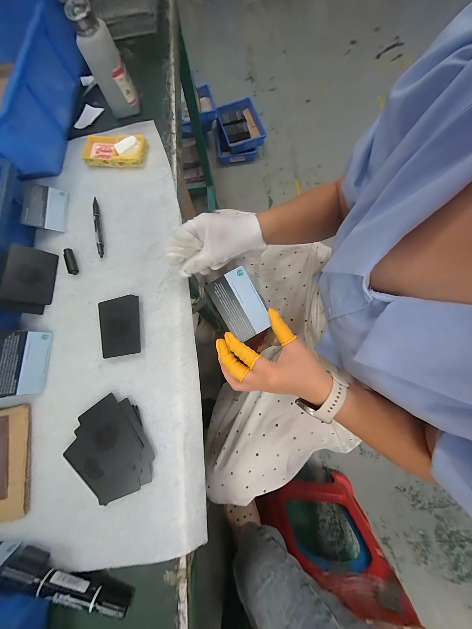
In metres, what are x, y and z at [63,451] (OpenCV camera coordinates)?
(-0.221, 0.176, 0.258)

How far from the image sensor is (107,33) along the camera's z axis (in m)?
0.315

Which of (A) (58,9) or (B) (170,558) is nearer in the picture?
(B) (170,558)

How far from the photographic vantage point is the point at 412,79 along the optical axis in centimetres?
17.9

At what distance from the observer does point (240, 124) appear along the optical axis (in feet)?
4.046

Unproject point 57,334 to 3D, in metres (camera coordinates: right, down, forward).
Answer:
(-0.266, 0.030, 0.300)

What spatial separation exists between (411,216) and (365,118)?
1.662m

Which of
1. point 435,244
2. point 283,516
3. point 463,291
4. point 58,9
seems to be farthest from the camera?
point 283,516

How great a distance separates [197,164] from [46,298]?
1.062m

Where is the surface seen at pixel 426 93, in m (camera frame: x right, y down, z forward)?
(0.163, -0.190, 0.172)

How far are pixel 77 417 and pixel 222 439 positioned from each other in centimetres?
27.0

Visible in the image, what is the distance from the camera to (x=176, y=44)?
1.474 ft

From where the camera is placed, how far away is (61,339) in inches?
11.75

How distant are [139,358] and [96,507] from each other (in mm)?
178

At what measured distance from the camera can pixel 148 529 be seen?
23.5 centimetres

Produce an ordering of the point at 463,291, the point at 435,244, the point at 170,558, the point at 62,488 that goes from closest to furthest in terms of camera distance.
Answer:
the point at 463,291, the point at 435,244, the point at 170,558, the point at 62,488

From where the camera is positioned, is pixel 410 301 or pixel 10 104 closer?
pixel 410 301

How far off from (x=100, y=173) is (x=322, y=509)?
4.314 feet

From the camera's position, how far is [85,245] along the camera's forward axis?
0.335m

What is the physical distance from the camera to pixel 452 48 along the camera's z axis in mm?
158

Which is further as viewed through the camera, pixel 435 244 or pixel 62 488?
pixel 62 488

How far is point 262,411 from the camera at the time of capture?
408 mm

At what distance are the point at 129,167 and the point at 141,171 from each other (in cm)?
2.7
